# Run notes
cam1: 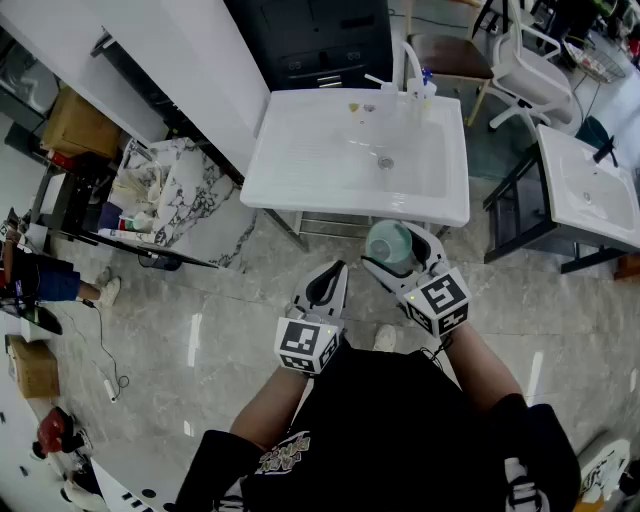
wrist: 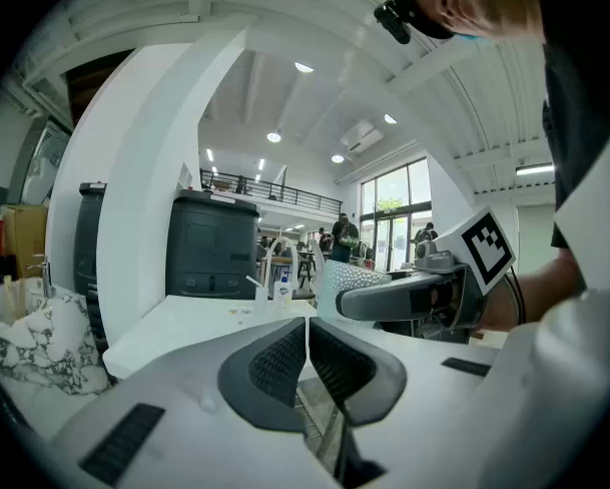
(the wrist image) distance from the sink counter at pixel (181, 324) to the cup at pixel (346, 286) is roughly 0.58m
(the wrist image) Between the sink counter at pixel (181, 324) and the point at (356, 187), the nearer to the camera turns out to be the sink counter at pixel (181, 324).
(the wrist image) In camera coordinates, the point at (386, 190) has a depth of 5.50m.
